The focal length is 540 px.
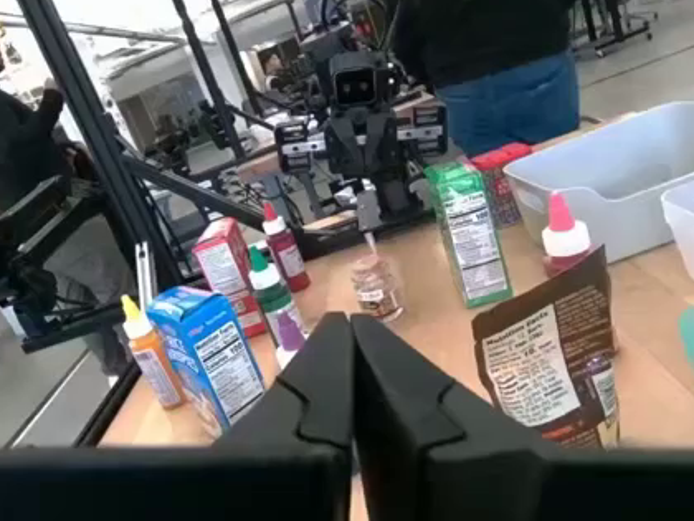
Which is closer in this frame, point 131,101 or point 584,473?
point 584,473

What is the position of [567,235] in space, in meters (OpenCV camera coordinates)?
(0.140, -0.016, 0.356)

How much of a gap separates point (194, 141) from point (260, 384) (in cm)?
211.2

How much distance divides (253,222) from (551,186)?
391 millimetres

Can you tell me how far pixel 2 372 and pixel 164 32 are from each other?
271.8 centimetres

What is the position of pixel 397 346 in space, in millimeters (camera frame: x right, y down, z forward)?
(8, 14, 88)

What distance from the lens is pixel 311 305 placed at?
634 millimetres

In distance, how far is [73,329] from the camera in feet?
2.739

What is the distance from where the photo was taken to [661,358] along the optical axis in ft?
1.204

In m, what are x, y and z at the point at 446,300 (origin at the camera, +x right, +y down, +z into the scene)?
(0.096, 0.038, 0.536)

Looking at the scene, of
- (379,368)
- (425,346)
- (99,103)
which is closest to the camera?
(379,368)

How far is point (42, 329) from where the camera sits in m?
0.832

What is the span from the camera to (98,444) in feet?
1.679

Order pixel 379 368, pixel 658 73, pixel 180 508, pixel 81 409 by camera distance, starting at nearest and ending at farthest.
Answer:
pixel 180 508 → pixel 379 368 → pixel 81 409 → pixel 658 73

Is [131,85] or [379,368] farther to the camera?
[131,85]

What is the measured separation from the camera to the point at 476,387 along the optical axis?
1.318ft

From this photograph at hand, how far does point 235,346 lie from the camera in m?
0.402

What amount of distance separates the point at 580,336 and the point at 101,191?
886 mm

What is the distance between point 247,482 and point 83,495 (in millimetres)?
11

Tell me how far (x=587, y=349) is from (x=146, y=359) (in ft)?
1.261

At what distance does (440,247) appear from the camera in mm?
659

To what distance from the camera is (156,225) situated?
77.6 cm

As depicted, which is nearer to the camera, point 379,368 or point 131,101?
point 379,368
